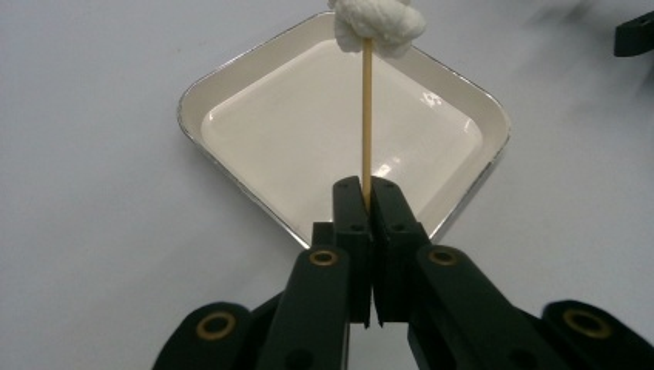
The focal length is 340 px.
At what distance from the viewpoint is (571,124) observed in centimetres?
22.6

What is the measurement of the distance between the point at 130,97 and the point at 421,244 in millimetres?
197

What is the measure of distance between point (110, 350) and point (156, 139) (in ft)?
0.35

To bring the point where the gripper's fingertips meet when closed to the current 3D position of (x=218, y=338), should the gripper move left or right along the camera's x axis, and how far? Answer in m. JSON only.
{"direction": "left", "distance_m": 0.028}

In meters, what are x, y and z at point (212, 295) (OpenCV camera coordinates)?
(-0.050, 0.049, 0.147)

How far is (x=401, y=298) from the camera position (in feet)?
0.24

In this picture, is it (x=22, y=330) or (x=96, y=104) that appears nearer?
(x=22, y=330)

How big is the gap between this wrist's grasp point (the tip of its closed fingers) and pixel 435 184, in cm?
9.0

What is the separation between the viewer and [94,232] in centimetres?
15.6

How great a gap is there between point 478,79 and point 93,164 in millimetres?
251

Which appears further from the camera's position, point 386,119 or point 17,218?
point 386,119

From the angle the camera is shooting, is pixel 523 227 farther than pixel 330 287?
Yes

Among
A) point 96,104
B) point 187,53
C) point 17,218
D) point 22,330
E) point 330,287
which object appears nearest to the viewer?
point 330,287

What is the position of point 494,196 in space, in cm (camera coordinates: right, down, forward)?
(9.6, 0.7, 18.9)

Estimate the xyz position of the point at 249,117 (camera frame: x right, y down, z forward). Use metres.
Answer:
(-0.045, -0.039, 0.198)

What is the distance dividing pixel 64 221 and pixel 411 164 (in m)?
0.18

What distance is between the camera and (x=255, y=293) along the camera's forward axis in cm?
14.9

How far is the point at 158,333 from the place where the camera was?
13.7 cm

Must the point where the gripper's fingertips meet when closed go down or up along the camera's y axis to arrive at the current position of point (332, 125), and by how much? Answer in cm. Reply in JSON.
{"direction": "up", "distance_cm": 4.2}

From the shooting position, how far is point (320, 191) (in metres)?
0.18

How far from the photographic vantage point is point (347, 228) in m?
0.08

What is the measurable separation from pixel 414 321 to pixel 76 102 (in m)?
0.22

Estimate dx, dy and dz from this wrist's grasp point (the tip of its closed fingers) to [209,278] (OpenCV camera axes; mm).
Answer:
(-63, 36, 38)

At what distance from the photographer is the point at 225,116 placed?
0.645ft

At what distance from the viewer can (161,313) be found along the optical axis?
0.14 metres

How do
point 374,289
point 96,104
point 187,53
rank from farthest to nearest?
point 187,53, point 96,104, point 374,289

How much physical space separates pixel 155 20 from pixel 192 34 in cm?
3.1
